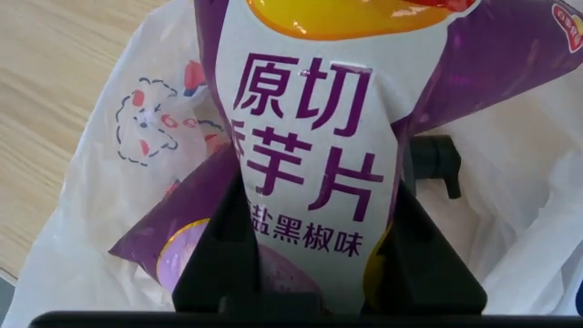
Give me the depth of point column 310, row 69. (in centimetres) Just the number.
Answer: 6.7
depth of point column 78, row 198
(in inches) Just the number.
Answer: 6.5
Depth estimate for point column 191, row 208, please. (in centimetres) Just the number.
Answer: 11.3
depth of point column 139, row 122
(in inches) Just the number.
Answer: 7.9
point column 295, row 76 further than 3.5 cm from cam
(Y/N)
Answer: Y
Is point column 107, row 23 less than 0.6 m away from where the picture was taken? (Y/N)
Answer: Y
